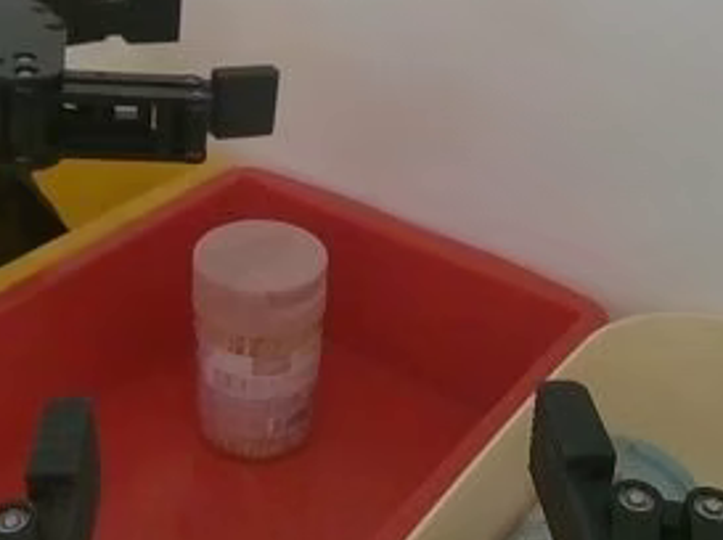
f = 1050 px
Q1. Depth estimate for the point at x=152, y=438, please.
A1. About 41.2 cm.

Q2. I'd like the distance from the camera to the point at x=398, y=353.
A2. About 45.2 cm.

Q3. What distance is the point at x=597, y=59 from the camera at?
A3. About 37.7 cm.

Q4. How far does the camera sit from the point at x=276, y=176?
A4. About 46.7 cm.

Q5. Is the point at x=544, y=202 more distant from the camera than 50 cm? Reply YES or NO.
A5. NO.

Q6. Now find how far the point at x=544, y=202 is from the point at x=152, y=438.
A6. About 18.0 cm.

